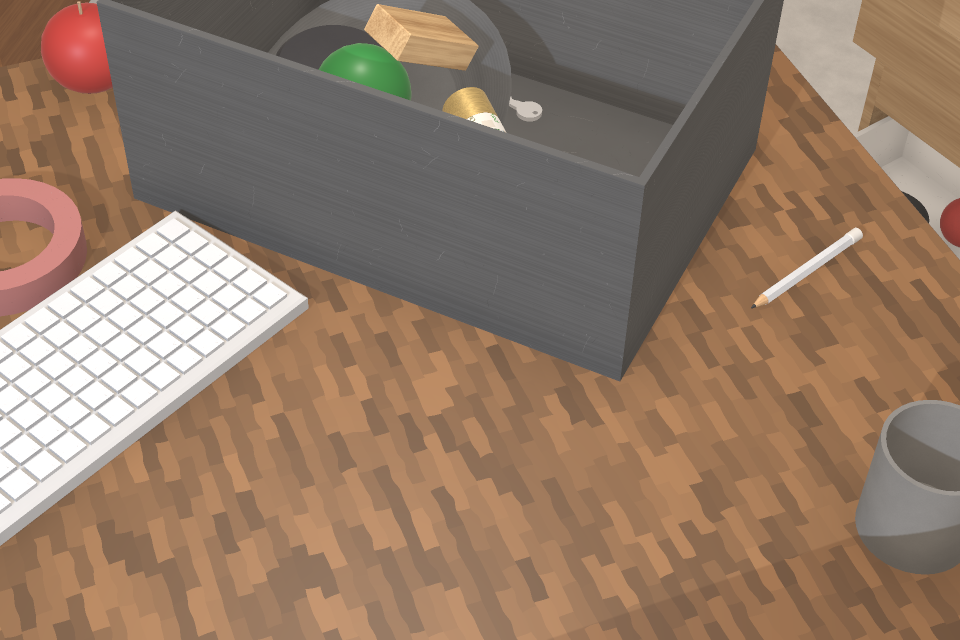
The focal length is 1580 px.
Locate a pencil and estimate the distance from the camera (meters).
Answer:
[808,267], 1.087 meters

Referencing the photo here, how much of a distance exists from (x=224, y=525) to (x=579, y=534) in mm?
212

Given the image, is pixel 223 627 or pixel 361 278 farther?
pixel 361 278

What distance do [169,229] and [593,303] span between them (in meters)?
0.308

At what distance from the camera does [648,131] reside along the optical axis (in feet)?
3.913

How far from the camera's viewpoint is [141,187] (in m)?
1.123

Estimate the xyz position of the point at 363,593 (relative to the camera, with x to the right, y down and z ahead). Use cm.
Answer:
(-6.7, 15.8, 90.9)

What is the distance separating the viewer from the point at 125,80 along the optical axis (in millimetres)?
1051

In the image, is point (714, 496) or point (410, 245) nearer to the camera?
point (714, 496)

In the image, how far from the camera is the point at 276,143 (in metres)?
1.023

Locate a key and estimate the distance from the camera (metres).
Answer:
[526,110], 1.201 metres

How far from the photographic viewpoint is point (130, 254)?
1.072 metres

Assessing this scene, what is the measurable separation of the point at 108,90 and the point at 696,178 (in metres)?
0.478

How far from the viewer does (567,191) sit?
3.055ft

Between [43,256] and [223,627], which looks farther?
[43,256]

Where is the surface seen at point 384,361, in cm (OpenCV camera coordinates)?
(-6.2, 2.7, 103.2)

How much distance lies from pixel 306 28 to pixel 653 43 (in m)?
0.260

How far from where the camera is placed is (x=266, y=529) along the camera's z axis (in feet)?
3.080

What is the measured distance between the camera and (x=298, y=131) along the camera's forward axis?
3.299ft
